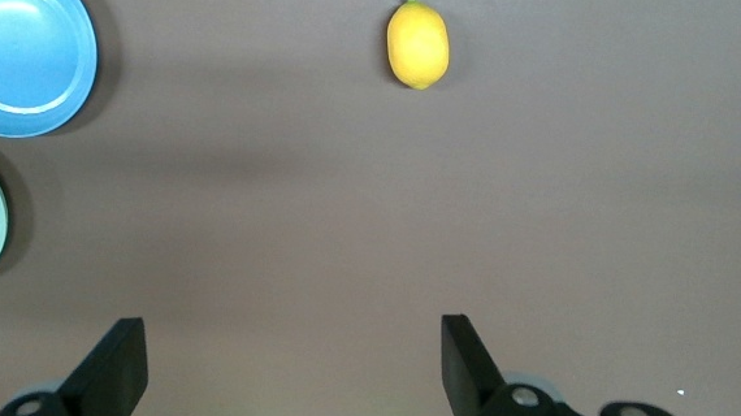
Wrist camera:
For the lemon, the width is six centimetres.
The overall length of the lemon works out to nine centimetres.
